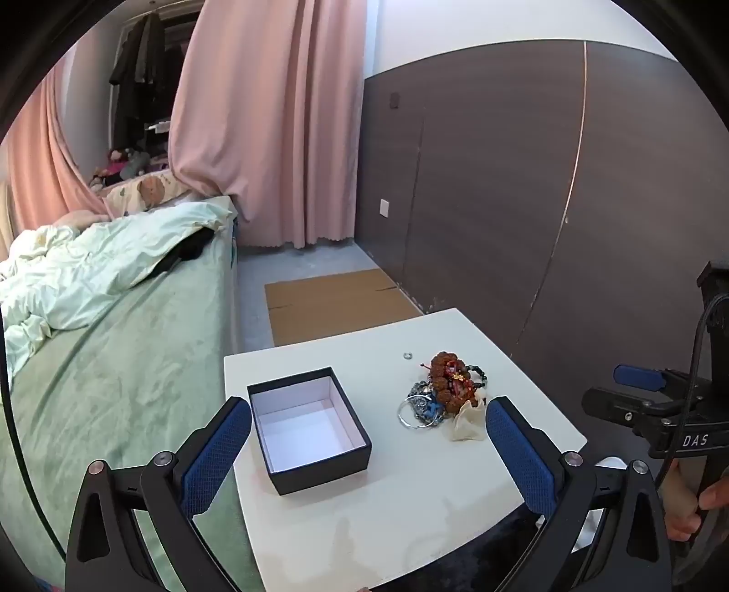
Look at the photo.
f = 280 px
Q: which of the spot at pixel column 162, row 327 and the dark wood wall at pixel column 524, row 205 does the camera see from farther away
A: dark wood wall at pixel column 524, row 205
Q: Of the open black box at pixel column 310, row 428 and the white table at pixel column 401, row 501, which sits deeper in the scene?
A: open black box
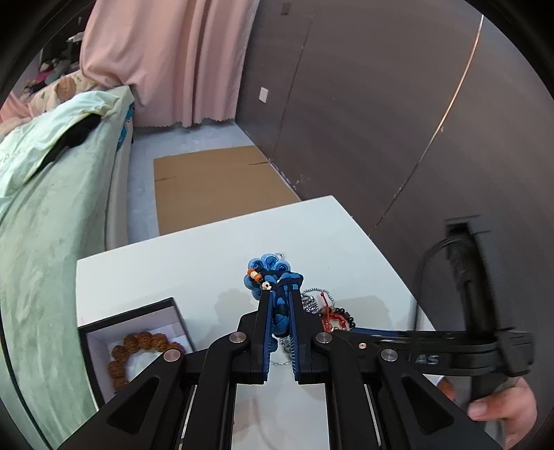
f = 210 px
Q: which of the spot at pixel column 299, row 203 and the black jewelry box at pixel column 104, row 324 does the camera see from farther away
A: spot at pixel column 299, row 203
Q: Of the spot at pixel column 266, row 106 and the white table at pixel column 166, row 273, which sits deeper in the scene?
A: spot at pixel column 266, row 106
